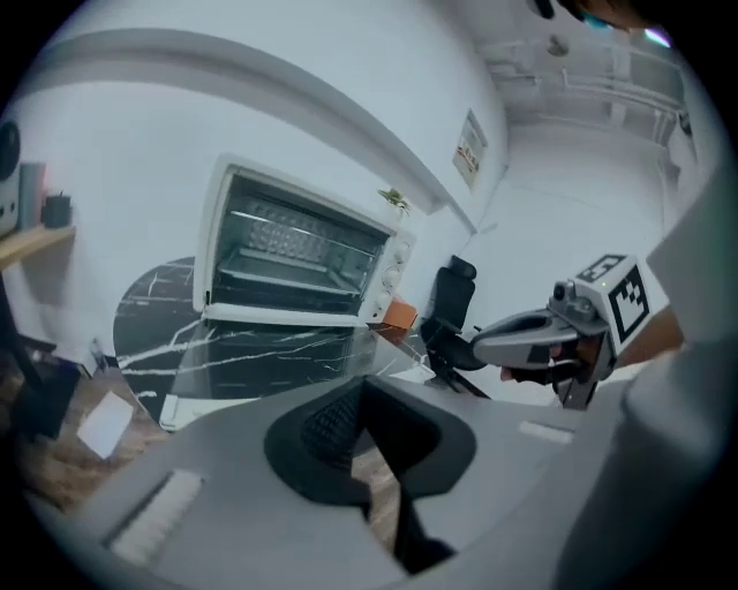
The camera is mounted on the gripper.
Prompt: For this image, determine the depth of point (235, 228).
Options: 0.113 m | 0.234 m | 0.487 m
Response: 0.234 m

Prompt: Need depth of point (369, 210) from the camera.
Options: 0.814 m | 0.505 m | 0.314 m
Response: 0.314 m

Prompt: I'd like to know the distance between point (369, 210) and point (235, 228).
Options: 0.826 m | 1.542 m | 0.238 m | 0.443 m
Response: 0.238 m

